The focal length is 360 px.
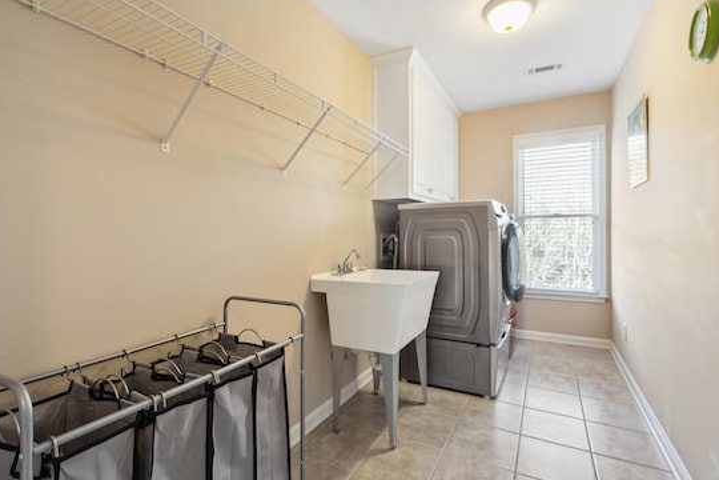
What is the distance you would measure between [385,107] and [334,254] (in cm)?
124

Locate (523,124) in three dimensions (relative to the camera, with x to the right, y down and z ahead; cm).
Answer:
(177, -124, 374)

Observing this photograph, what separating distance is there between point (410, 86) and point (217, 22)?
154 cm

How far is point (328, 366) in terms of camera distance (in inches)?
90.7

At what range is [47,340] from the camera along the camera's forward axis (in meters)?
1.04

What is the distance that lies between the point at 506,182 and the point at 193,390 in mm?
3636

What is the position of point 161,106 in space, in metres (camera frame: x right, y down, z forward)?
(-0.72, -0.49, 1.32)

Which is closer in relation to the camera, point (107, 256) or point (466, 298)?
point (107, 256)

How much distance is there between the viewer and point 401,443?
197cm

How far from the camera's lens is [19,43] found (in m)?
0.97

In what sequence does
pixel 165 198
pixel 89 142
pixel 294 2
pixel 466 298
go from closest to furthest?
pixel 89 142 → pixel 165 198 → pixel 294 2 → pixel 466 298

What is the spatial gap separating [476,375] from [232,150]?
7.01ft

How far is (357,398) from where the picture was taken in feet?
8.26

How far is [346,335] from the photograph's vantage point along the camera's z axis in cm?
202

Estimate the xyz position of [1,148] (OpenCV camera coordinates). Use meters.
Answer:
(-0.92, -0.24, 0.95)

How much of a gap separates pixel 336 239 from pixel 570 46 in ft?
7.36

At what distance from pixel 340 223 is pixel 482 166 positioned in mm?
2310

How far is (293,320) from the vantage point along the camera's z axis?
1.99 metres

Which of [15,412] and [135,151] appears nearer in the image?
[15,412]

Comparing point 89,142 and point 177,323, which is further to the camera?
point 177,323

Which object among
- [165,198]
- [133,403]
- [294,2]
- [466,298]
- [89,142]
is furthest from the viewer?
[466,298]

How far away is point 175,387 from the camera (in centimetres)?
101

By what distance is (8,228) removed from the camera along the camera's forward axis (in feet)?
3.16
